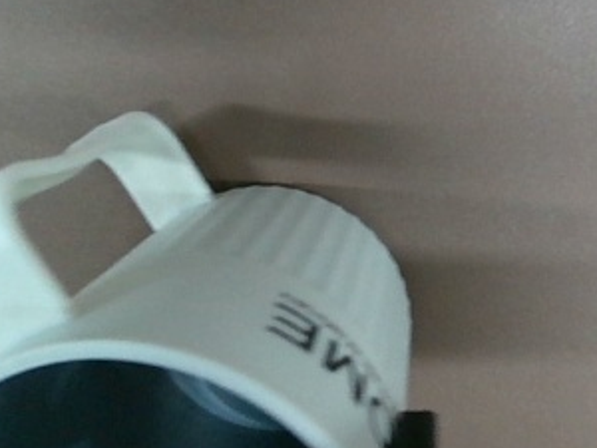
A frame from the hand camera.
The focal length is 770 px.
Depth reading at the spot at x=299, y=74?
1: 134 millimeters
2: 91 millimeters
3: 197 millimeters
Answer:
3
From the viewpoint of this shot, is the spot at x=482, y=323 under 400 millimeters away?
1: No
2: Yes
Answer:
2
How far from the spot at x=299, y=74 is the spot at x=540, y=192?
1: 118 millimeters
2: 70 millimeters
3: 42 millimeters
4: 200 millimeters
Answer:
2
